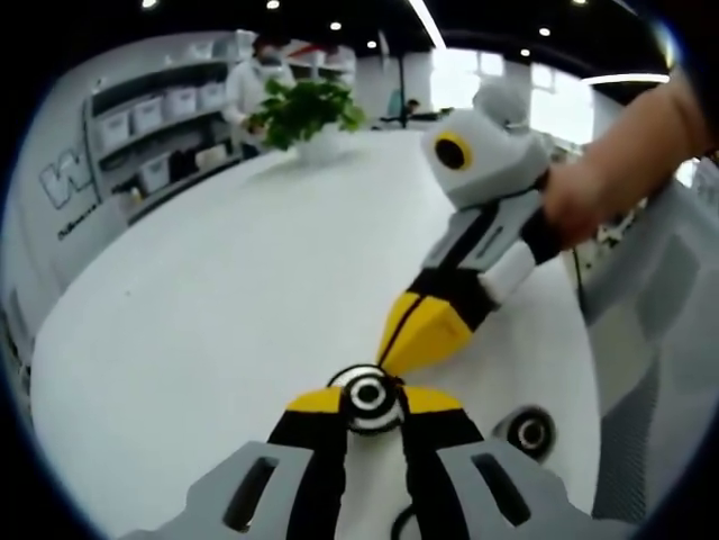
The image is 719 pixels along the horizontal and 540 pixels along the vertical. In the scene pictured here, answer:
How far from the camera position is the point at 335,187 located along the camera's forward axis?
46.5 centimetres

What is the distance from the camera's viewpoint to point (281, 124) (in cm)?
56.1

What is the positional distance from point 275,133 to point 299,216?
429mm

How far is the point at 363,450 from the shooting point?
114mm

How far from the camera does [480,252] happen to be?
11.7 centimetres

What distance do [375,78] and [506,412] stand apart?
5.351 meters

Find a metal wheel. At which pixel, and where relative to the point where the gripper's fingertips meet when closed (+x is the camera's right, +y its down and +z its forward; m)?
(367, 394), offset (-0.003, 0.008, 0.010)

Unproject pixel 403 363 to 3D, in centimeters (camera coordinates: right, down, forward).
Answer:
(1.9, 4.5, 11.7)

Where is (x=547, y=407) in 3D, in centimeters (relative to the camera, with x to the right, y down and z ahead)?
(12.6, 9.2, 11.4)

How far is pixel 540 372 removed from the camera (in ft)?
0.446

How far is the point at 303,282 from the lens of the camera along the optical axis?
0.236 m

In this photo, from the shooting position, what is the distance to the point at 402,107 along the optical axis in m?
1.591

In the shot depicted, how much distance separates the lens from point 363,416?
11.6 centimetres

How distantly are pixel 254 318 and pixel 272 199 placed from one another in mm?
330

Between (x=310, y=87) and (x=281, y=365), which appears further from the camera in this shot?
(x=310, y=87)

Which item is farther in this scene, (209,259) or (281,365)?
(209,259)

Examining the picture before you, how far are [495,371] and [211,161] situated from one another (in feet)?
8.313

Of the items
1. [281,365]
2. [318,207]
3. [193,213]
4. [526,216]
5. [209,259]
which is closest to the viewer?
[526,216]
